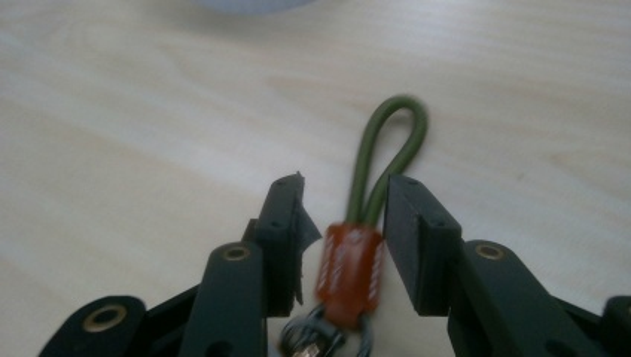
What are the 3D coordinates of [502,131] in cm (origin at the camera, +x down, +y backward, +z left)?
(-2.2, -15.1, -8.8)

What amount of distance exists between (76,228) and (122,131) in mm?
59

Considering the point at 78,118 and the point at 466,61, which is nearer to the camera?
the point at 466,61

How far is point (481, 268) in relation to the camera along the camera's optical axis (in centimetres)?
6.3

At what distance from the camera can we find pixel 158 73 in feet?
0.658

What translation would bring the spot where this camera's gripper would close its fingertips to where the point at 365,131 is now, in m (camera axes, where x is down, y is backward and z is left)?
(-0.029, -0.046, -0.016)

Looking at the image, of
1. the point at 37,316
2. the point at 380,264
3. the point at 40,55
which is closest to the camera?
the point at 380,264

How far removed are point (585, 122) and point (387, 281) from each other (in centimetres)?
11.5

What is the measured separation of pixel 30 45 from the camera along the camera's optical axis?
0.757 feet

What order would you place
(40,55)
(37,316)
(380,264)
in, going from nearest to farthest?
(380,264)
(37,316)
(40,55)

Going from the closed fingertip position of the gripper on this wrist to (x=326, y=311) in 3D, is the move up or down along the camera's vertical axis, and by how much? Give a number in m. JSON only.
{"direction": "down", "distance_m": 0.047}

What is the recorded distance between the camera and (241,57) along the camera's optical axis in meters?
0.193

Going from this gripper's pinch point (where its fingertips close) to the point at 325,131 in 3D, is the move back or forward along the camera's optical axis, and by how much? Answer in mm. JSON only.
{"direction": "forward", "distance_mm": 55}

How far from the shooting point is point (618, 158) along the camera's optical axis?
13.8 centimetres

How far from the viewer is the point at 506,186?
0.466ft

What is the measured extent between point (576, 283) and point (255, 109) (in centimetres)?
16.6

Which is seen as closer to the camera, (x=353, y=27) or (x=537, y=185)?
(x=537, y=185)

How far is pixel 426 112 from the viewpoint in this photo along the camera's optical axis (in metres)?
0.156

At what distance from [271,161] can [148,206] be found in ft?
0.231

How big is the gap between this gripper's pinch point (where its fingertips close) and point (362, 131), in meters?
0.061

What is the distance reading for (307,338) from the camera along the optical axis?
4.97 inches

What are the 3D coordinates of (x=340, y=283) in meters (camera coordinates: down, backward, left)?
(0.042, -0.129, -0.010)

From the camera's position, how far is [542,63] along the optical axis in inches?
6.22

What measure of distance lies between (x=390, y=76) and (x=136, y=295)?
0.554 feet

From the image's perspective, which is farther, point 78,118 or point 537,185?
point 78,118

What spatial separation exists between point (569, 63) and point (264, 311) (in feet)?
0.599

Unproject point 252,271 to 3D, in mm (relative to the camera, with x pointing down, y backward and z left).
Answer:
(18, -63, 12)
